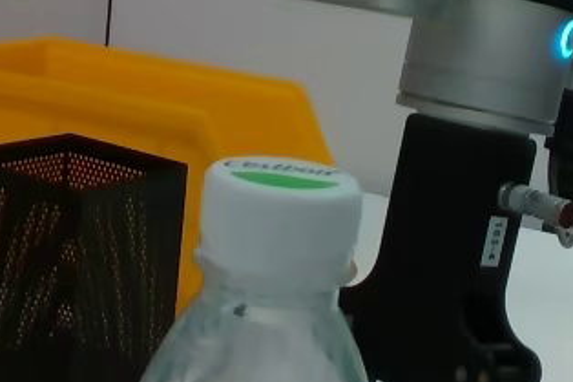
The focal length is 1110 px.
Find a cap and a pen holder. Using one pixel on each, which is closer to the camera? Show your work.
Cap: pixel (280, 216), depth ≈ 20.5 cm
Pen holder: pixel (64, 222), depth ≈ 44.2 cm
Depths: 20.5 < 44.2
Closer to the camera: cap
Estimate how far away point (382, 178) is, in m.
0.963
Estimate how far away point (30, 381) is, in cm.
46.7
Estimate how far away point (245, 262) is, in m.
0.207
